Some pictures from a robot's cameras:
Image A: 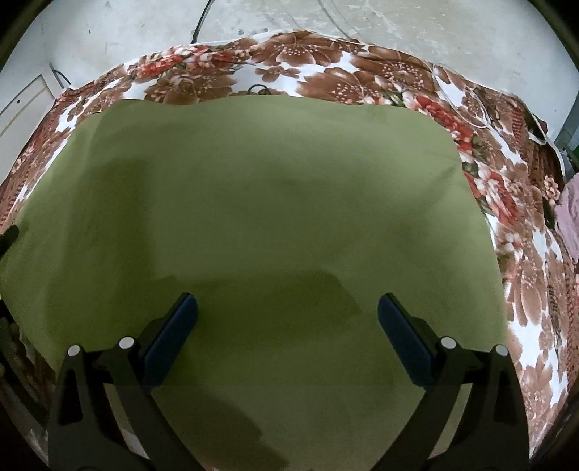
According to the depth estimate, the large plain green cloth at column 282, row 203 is 15.9 cm from the camera.
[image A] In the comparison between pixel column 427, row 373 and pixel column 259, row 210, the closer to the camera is pixel column 427, row 373.
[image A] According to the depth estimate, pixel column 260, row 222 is 15.1 cm from the camera.
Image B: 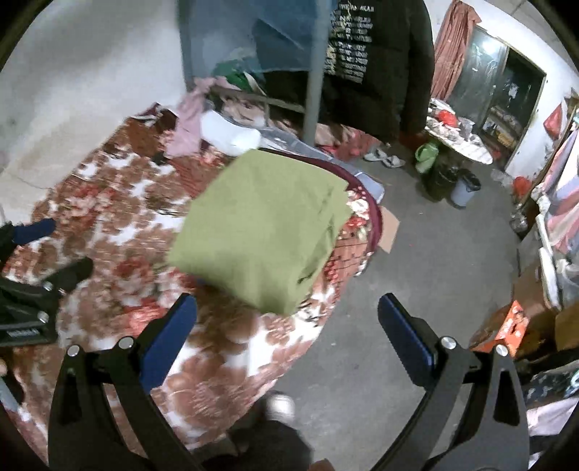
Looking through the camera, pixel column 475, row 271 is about 120.2 cm away.
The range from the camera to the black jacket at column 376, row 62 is 46.5 cm.
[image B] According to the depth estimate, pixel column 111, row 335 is 39.4 cm from the camera.
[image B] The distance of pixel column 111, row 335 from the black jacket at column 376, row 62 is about 105.1 cm.
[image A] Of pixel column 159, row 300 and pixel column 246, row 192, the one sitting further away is pixel column 246, row 192.
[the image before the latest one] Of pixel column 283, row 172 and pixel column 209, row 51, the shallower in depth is pixel column 283, row 172.
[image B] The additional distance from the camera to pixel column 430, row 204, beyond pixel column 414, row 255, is 31.8 cm.
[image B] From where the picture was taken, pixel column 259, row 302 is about 36.8 cm away.
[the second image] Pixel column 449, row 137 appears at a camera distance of 144.4 cm.
